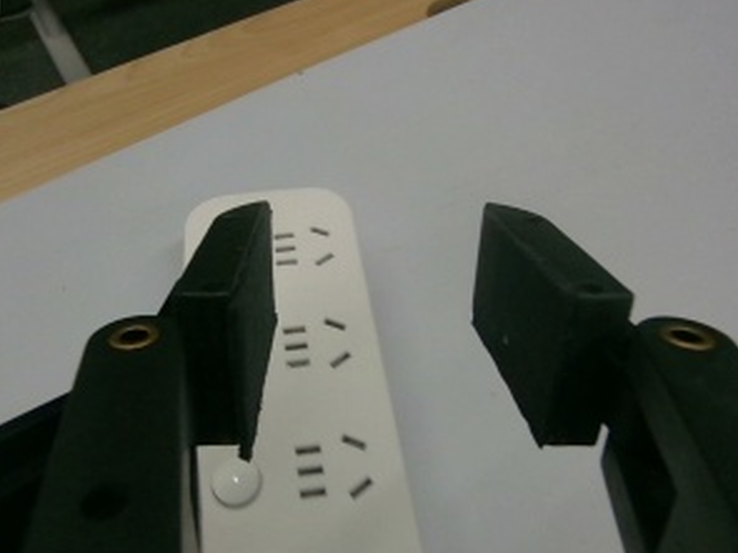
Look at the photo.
Range to the round white button? A rough figure will do. Reply in plain English. Approximately 6 inches.
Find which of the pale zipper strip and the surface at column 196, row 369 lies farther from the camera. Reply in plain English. The camera can't see the pale zipper strip from here.
Where in the image can you see any strip? column 308, row 386
